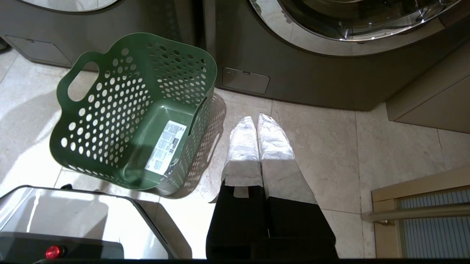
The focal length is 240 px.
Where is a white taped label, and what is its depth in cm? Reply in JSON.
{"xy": [159, 161], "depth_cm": 81.5}
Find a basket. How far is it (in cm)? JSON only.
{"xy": [127, 131], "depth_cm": 77.5}
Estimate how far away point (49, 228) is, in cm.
49.4
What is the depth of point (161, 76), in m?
0.773
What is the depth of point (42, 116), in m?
0.869
